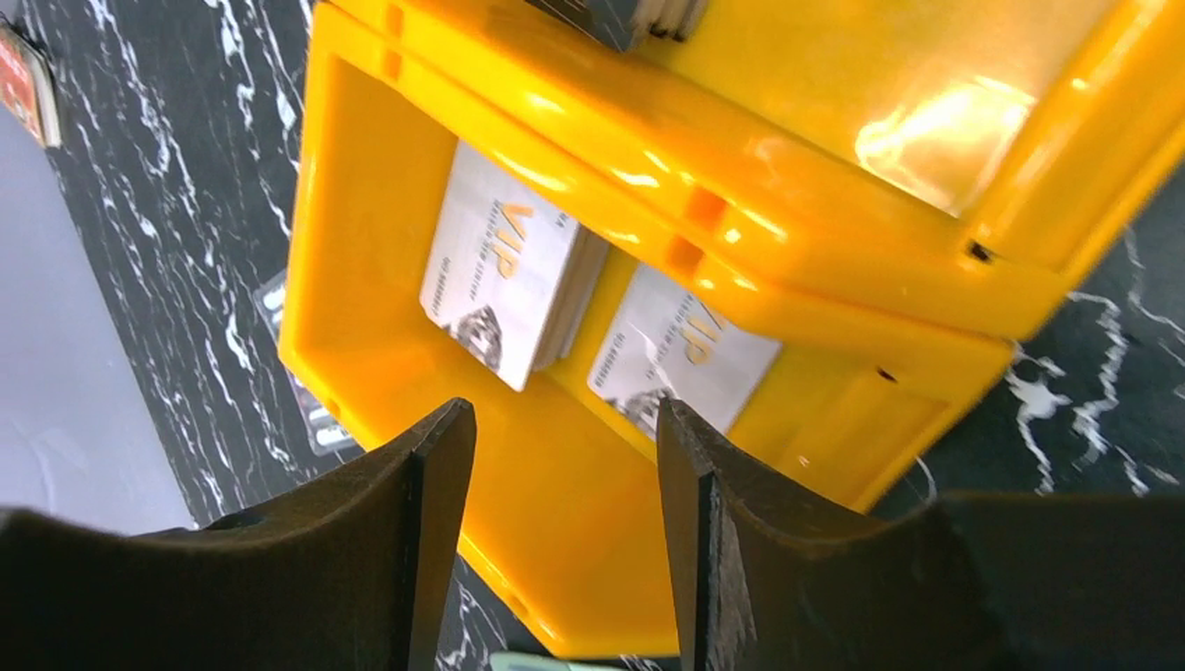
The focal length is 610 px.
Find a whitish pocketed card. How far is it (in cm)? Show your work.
Position in the image: (677, 352)
Edge pixels: (611, 329), (742, 406)
Size in pixels = sqrt((742 - 611)^2 + (406 - 329)^2) = 152 px
Actual size ≈ 5.3 cm
Distance = focal length * actual size / size in pixels = 610 * 5.3 / 152 = 21.3 cm
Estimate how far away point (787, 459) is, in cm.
15.1
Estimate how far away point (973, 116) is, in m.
0.140
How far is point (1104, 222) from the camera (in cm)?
10.8
